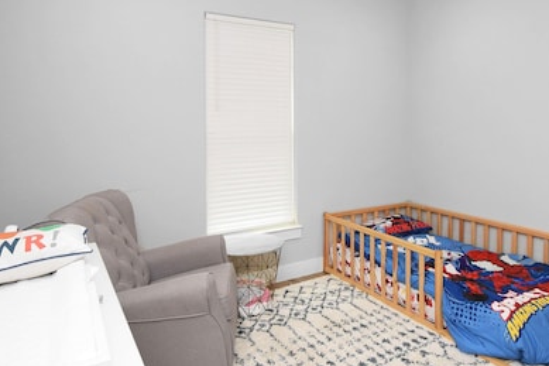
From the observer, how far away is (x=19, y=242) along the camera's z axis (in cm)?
141

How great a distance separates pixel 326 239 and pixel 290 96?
4.24 ft

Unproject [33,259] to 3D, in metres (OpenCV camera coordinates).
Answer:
(-0.70, 0.22, 1.36)

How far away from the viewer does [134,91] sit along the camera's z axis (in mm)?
2936

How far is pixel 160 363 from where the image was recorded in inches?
83.3

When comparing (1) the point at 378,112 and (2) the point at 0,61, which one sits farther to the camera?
(1) the point at 378,112

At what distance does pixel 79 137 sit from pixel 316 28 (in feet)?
6.59

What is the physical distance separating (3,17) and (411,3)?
10.8 ft

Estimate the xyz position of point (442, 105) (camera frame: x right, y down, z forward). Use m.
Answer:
(1.58, -0.73, 3.64)

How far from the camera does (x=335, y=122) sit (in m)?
3.65

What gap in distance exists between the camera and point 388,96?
389cm

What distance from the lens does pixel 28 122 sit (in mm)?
2706

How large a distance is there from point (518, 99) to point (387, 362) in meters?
2.17

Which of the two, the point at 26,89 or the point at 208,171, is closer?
the point at 26,89

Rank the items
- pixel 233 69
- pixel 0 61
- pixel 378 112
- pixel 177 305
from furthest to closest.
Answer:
pixel 378 112 → pixel 233 69 → pixel 0 61 → pixel 177 305

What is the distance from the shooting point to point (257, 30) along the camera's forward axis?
328 cm

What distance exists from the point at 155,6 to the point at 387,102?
2187mm

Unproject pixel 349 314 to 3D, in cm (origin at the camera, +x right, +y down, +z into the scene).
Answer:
(54, 90, 290)

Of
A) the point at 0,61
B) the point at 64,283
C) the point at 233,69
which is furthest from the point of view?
the point at 233,69

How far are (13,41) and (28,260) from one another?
183cm

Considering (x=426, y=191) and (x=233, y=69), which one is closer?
(x=233, y=69)

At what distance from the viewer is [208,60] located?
3.15m

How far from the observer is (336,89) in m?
3.62
